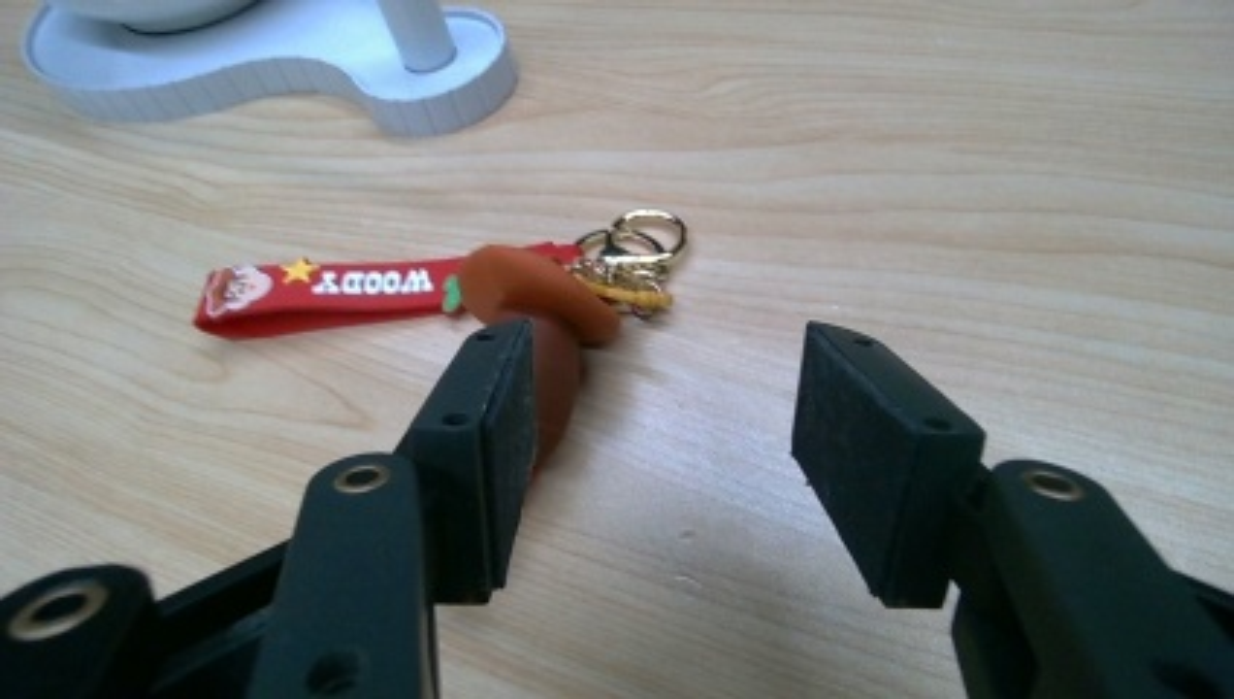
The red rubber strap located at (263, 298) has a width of 1.7 centimeters.
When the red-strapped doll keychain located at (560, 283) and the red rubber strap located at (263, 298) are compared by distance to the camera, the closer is the red-strapped doll keychain.
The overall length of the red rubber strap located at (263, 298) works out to 7.0 centimeters.
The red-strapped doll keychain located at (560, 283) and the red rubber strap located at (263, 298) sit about 9.5 centimeters from each other.
